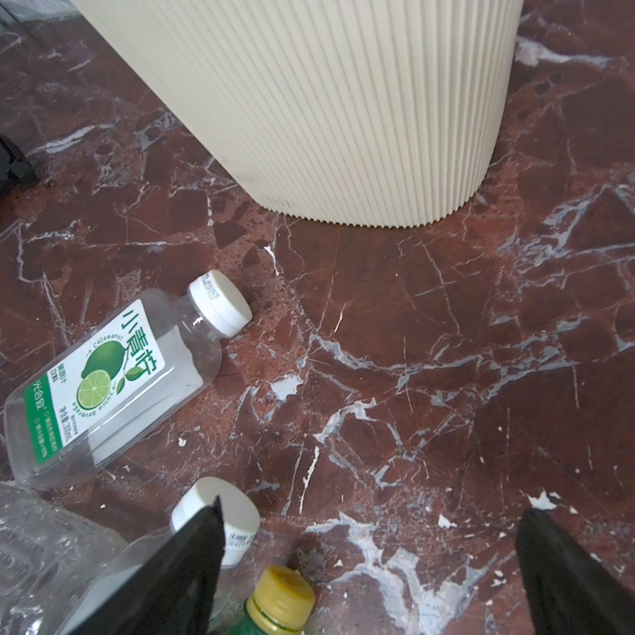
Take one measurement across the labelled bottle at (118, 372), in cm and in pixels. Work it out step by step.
True size ≈ 7.0 cm
Opposite edges: (89, 334), (158, 425)
Apparent size = sqrt((158 - 89)^2 + (425 - 334)^2) = 114 px
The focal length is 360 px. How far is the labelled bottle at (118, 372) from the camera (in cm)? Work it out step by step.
Distance from the camera = focal length * true size / apparent size = 360 * 7.0 / 114 = 22.1 cm
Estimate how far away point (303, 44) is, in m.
0.13
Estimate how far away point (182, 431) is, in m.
0.24
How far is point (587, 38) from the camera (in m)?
0.26
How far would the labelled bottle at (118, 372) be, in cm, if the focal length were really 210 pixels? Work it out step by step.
Distance from the camera = focal length * true size / apparent size = 210 * 7.0 / 114 = 12.9 cm
